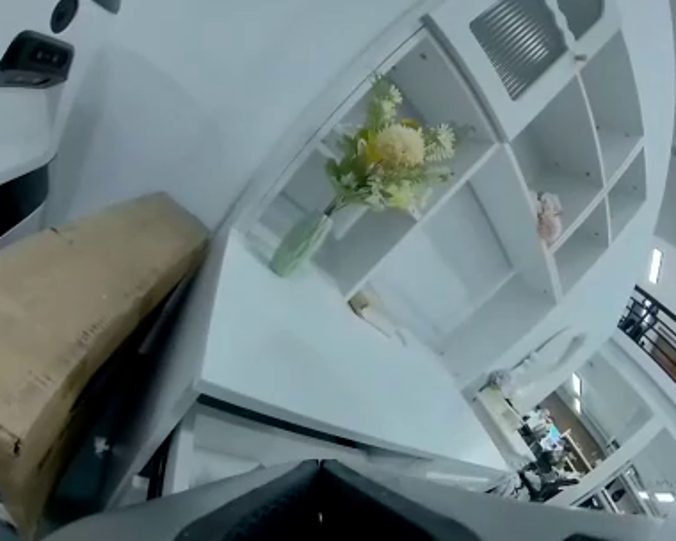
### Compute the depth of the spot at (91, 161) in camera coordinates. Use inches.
21.3 in

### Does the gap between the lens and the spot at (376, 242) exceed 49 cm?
yep

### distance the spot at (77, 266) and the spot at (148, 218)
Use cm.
25.4 cm

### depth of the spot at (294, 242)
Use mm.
459 mm

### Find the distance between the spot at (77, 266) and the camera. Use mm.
259 mm

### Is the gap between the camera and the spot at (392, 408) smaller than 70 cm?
yep

